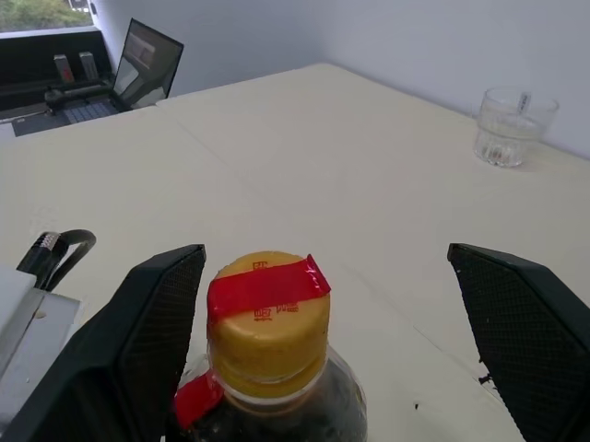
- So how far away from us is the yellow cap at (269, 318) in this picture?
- ~80 millimeters
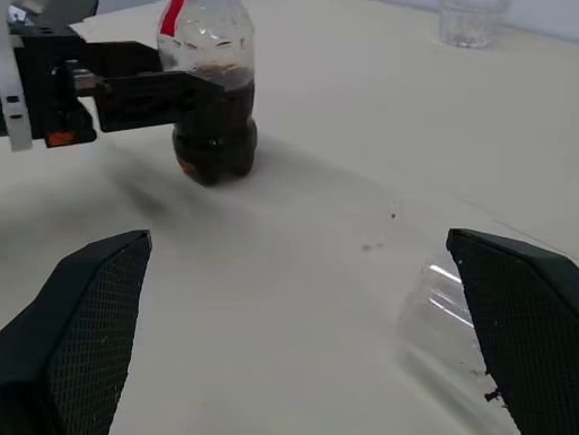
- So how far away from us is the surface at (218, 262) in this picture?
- ~256 millimeters
